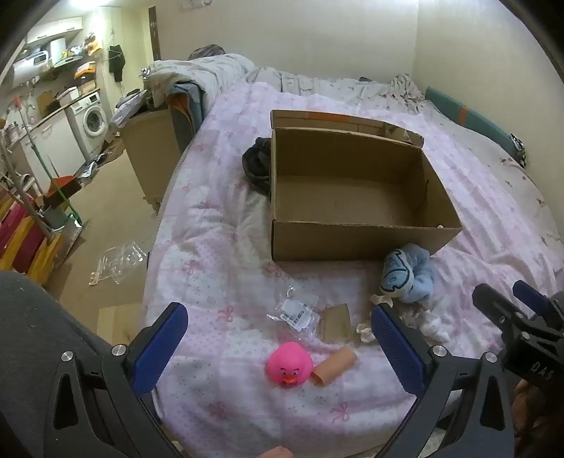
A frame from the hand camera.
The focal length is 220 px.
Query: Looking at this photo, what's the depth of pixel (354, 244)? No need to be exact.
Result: 26 cm
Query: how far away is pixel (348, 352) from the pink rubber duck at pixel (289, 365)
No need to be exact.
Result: 7 cm
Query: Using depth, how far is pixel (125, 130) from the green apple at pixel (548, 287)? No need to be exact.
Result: not in the image
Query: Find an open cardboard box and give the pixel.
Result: (356, 243)
